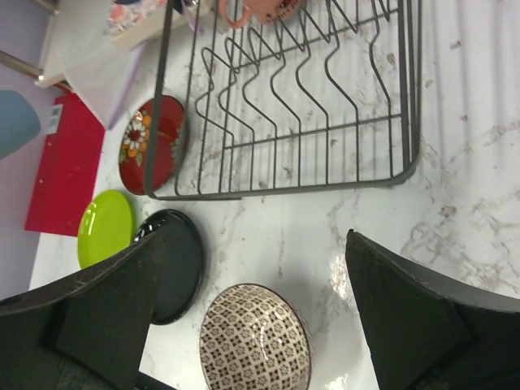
Quick one: lateral offset from the jaws to the small pink mug at (266,11), in cm?
Answer: Right 1.3 centimetres.
If the hand keeps moving straight where it points, how far until the fingertips are level with the small pink mug at (266,11), in cm?
Answer: Approximately 31.9 centimetres.
How far in the gripper's pointing direction does the light-blue cup at (20,126) lie beyond the fingertips, in cm?
Answer: Approximately 19.8 centimetres.
Is the light-blue cup at (20,126) found on the right side of the jaws from the camera's view?
Answer: No.
teleop check: sideways distance from claw to the beige patterned bowl at (253,336), in cm?
Answer: Left 0.2 centimetres.
